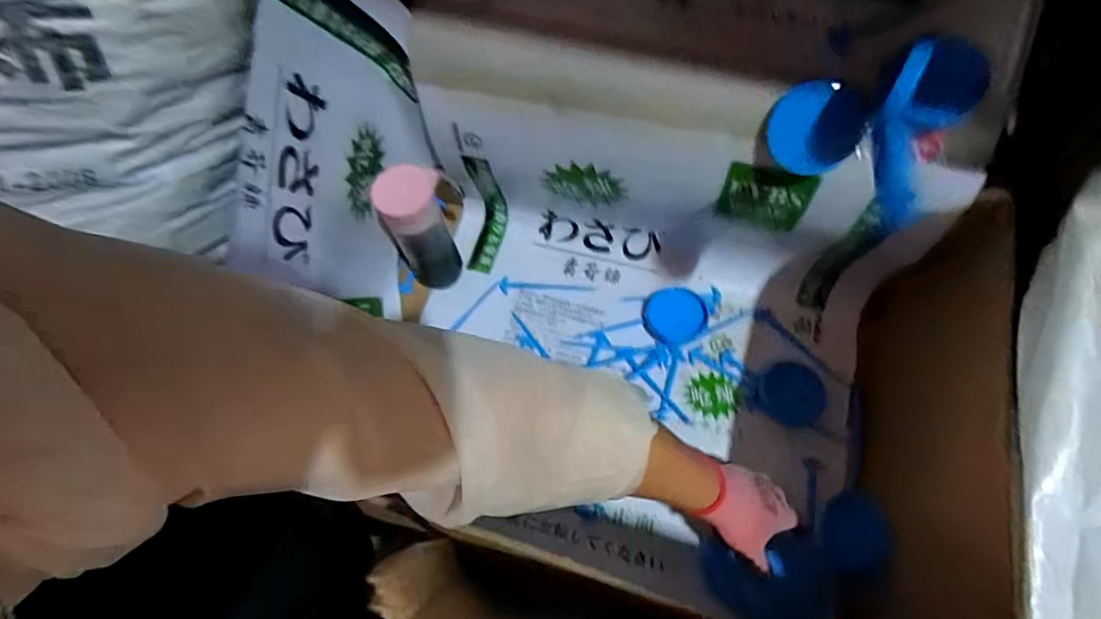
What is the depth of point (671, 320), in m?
0.73
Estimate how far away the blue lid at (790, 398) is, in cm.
68.2
